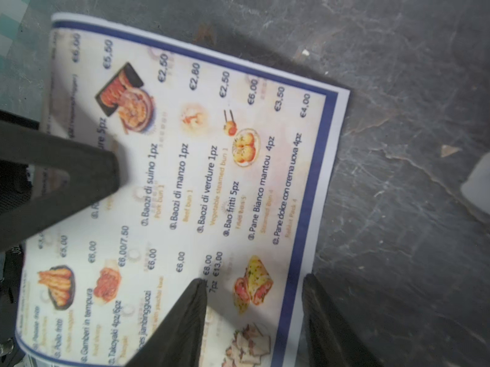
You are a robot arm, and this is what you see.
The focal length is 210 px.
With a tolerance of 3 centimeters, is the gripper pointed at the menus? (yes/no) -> No.
